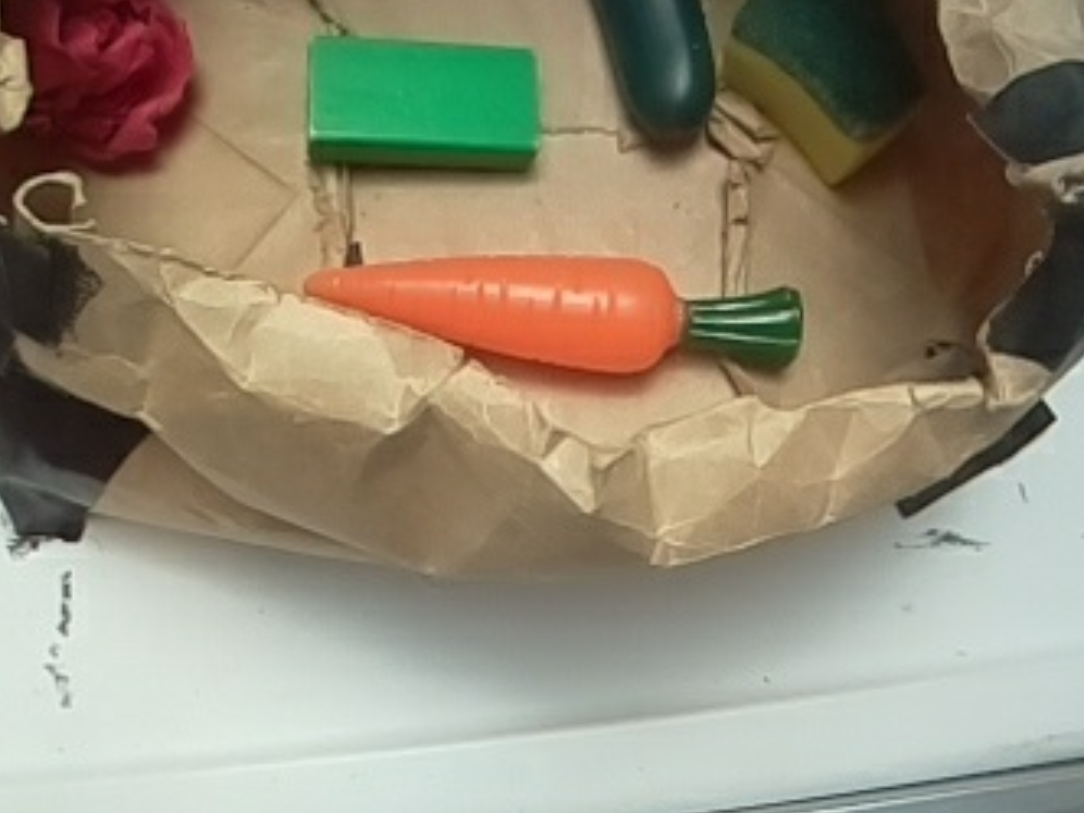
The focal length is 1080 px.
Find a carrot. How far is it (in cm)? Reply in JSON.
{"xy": [533, 311], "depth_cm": 27.5}
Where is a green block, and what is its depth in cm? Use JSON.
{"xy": [419, 106], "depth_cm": 28.3}
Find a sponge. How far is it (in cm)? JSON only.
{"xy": [830, 44], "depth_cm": 26.8}
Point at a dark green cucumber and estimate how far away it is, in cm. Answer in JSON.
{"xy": [651, 4], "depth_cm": 28.2}
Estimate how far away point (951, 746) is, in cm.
27.8
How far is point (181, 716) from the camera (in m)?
0.281
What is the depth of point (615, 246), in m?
0.297
